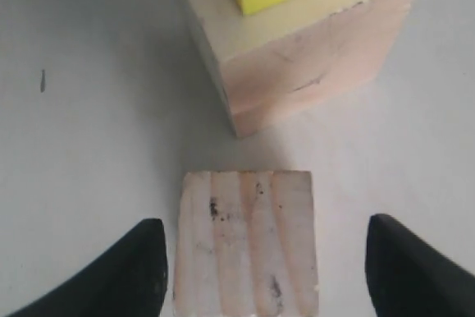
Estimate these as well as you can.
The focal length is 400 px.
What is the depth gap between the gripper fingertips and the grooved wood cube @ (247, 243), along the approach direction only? around 2.0 cm
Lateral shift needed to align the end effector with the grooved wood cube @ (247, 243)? 0.6 cm left
